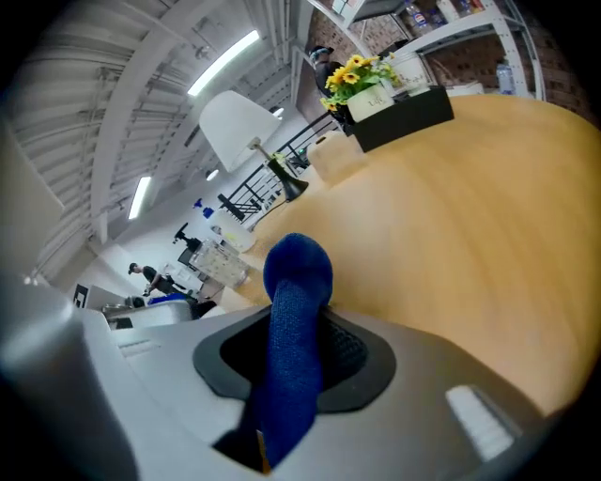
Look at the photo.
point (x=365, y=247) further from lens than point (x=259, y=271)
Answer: nope
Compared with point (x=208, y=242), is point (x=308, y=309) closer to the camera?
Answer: yep
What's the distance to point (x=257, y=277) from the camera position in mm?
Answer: 272 mm
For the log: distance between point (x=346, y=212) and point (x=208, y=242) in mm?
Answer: 269 mm
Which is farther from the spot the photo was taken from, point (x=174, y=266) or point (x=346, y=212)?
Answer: point (x=174, y=266)
